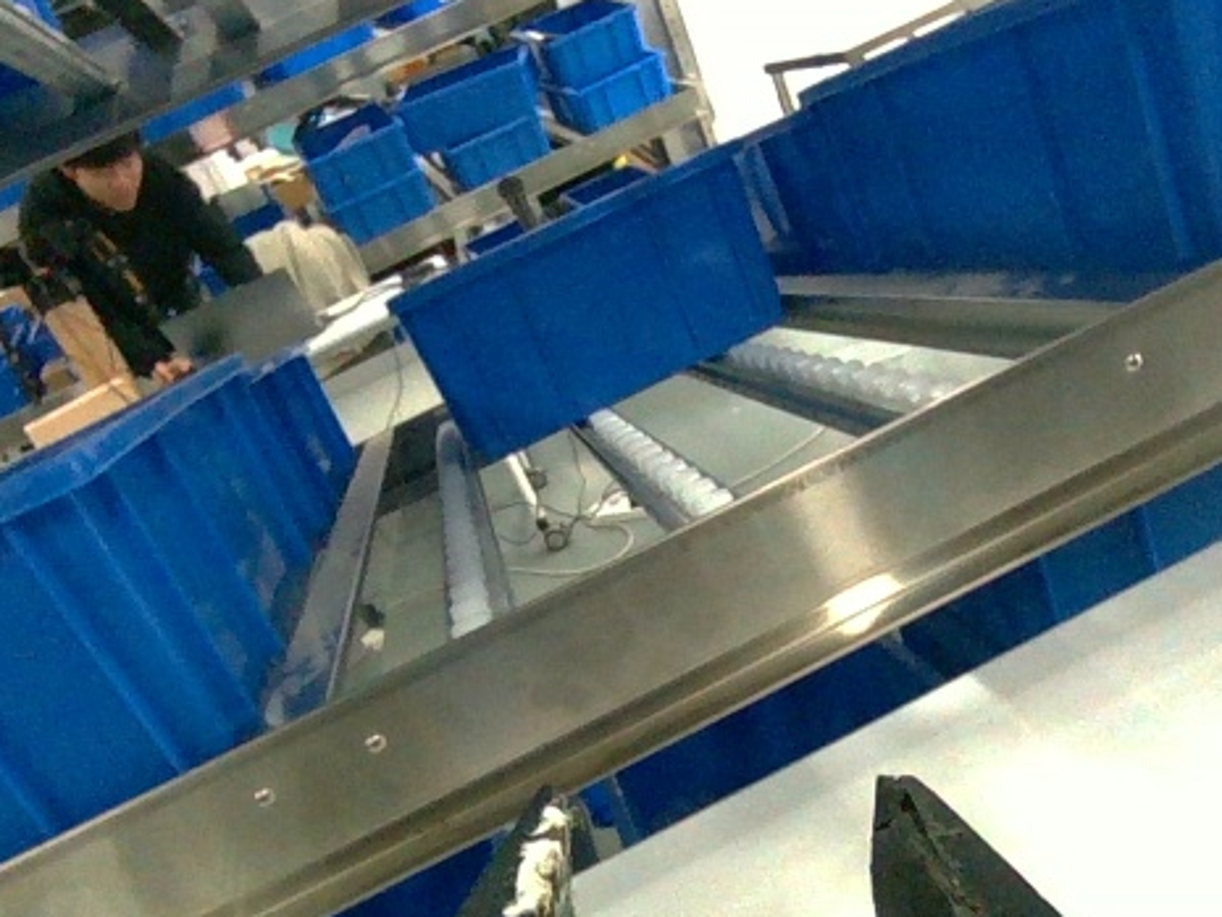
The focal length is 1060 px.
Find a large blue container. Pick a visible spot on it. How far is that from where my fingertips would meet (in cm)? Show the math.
Where the fingertips would meet: at (724, 815), depth ≈ 10.0 cm
Large blue container: at (650, 279), depth ≈ 96.7 cm
Ahead = object depth - fingertip depth = 96.7 - 10.0 = 86.7 cm
Right of the fingertips ≈ 0.7 cm
Down from the fingertips ≈ -29.4 cm
Straight-line distance = √(ahead² + right² + down²) = √(86.7² + 0.7² + (-29.4)²) = 91.6 cm
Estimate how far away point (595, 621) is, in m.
0.494
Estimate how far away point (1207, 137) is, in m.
0.525
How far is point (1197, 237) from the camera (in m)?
0.559
